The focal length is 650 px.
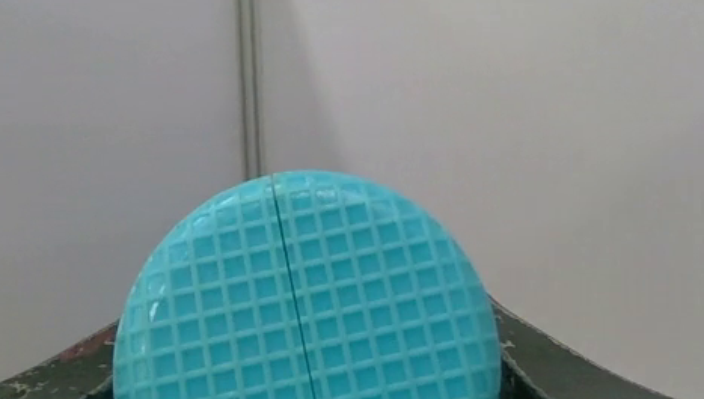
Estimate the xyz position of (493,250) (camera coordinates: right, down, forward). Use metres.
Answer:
(0.192, 0.069, 0.892)

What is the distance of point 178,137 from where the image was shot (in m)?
1.06

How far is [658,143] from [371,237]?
732 mm

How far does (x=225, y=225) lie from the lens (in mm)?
81

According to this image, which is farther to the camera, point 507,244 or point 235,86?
point 235,86

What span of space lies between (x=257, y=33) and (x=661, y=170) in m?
0.69

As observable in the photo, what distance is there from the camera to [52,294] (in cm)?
93.5

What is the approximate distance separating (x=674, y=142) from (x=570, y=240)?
172 mm

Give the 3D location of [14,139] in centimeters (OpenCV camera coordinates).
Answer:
(-45.4, -8.1, 86.4)

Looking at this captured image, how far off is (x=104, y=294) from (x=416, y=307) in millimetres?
1009

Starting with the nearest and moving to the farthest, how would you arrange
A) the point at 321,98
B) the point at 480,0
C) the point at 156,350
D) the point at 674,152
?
1. the point at 156,350
2. the point at 674,152
3. the point at 480,0
4. the point at 321,98

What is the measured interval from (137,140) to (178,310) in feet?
3.23

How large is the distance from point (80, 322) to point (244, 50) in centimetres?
51.6

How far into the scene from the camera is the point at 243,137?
1.16 meters

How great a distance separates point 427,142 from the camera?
933 millimetres

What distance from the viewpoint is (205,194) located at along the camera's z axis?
1.12 meters

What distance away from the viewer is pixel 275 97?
44.17 inches

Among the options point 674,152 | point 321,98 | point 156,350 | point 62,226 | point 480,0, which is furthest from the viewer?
point 321,98

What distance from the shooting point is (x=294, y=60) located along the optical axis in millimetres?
1078

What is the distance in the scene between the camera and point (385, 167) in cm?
99.2

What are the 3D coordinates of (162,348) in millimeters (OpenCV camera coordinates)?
(-22, 17, 77)

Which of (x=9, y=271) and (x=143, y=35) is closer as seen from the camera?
(x=9, y=271)

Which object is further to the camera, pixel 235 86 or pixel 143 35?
pixel 235 86
